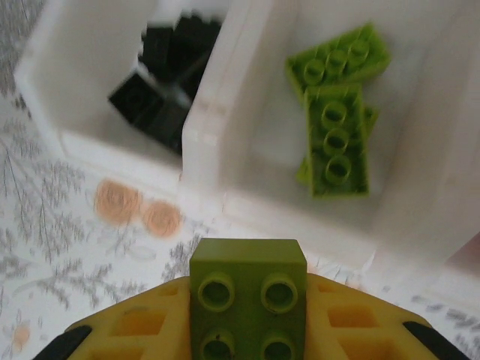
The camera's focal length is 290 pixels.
width across the green brick @ (x=337, y=135) - 3.2 centimeters
foreground pick, the green brick @ (x=337, y=135) vs the lime-green rectangular plastic brick @ (x=249, y=281) - The lime-green rectangular plastic brick
Euclidean distance the green brick @ (x=337, y=135) to the lime-green rectangular plastic brick @ (x=249, y=281) - 11.9 centimeters
